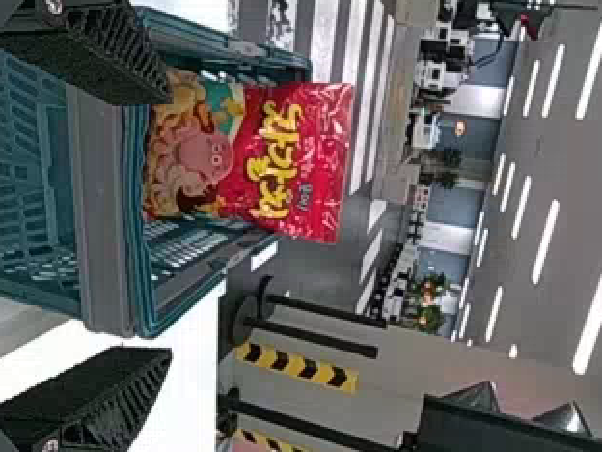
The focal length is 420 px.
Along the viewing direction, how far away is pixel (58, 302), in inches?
About 11.3 in.

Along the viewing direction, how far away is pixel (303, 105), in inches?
About 17.5 in.

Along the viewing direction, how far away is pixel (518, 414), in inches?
About 91.5 in.

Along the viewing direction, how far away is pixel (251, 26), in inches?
About 83.5 in.

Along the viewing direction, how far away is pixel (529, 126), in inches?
About 339.7 in.

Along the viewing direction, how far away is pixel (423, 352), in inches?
About 112.9 in.

